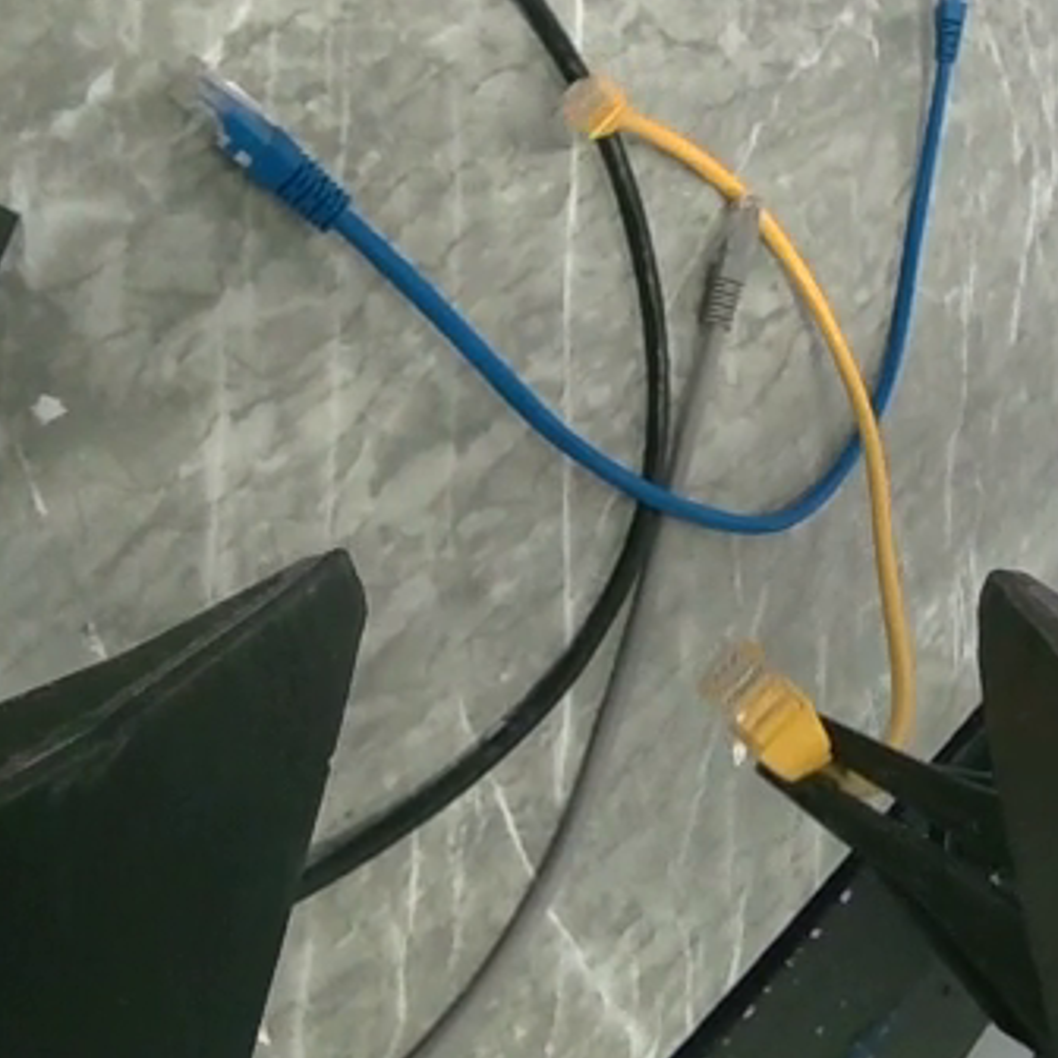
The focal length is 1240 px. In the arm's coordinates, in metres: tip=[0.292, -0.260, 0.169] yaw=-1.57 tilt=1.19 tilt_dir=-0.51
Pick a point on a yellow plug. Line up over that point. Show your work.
Yellow plug: pixel (766, 710)
Spot straight below the gripper: (90, 553)
Error right in the picture ~ 0.059 m
Error up in the picture ~ -0.024 m
Picture right, in the arm's axes = (cos(yaw), sin(yaw)) = (cos(-1.57), sin(-1.57)) = (0.001, -1.000)
Picture up, in the arm's axes = (-sin(yaw), cos(yaw)) = (1.000, 0.001)
Move = error right * picture right + error up * picture up = 0.059 * (0.001, -1.000) + (-0.024) * (1.000, 0.001) = (-0.024, -0.059) m
New position = tip + move = (0.292, -0.260) + (-0.024, -0.059) = (0.268, -0.319) m
Distance to move = sqrt((-0.024)**2 + (-0.059)**2) = 0.064 m
Lined up already (within 0.02 m)? 0.064 >= 0.02, so no
